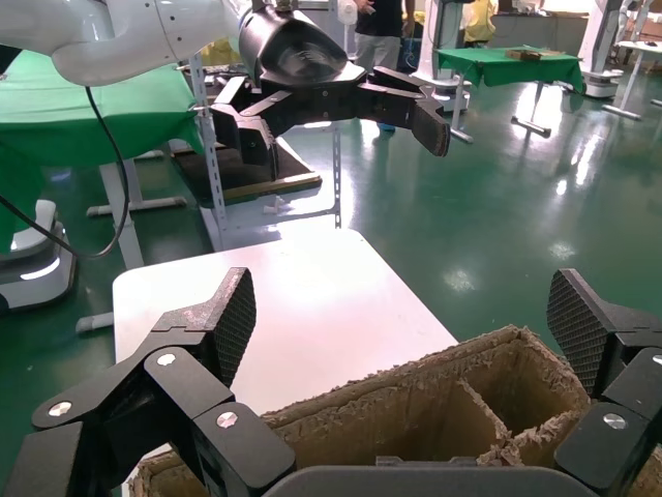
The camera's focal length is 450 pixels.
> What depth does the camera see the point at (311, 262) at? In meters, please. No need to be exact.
about 1.08 m
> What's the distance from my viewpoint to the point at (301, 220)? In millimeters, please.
about 1886 mm
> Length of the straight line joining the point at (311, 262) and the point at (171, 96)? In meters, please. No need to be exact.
about 0.82 m
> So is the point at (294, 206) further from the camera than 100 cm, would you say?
yes
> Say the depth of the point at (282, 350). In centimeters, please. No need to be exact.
about 85 cm
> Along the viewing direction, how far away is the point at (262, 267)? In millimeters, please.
about 1057 mm
